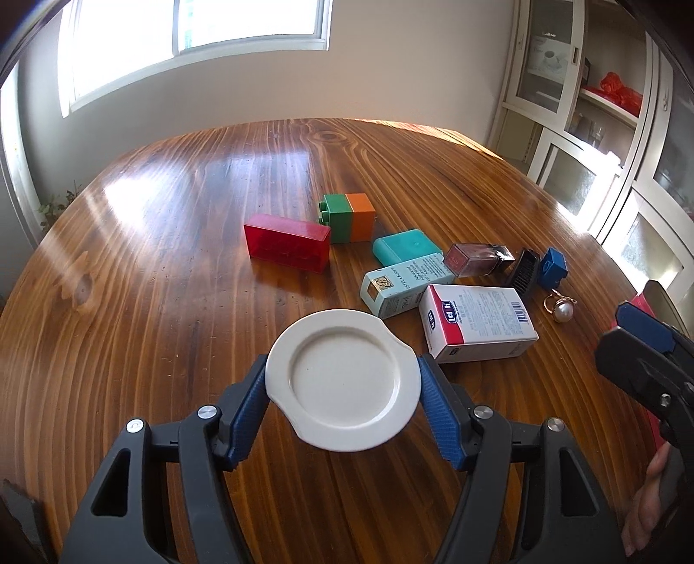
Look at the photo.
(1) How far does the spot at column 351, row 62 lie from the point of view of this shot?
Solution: 829 mm.
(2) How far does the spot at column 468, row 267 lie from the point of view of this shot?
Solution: 168 mm.
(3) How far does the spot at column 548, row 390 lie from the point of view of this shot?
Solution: 140 mm.
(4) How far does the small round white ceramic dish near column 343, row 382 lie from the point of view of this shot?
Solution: 107 mm.
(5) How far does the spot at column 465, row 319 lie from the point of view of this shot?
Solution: 147 mm.
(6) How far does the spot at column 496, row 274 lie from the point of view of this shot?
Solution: 216 mm.
